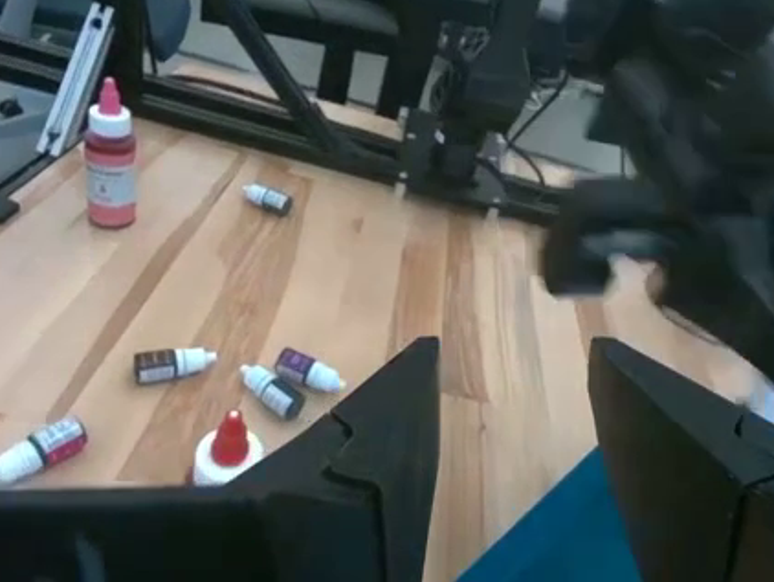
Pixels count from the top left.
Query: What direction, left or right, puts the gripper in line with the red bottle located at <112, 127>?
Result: The red bottle located at <112, 127>? left.
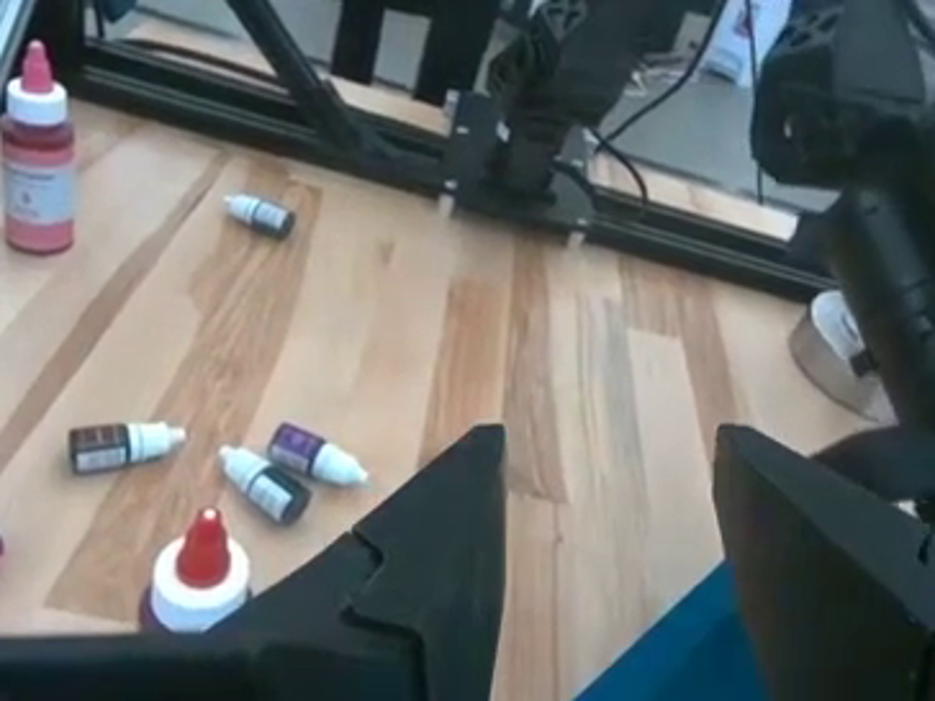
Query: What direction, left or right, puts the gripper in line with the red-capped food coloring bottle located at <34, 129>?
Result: The red-capped food coloring bottle located at <34, 129>? left.
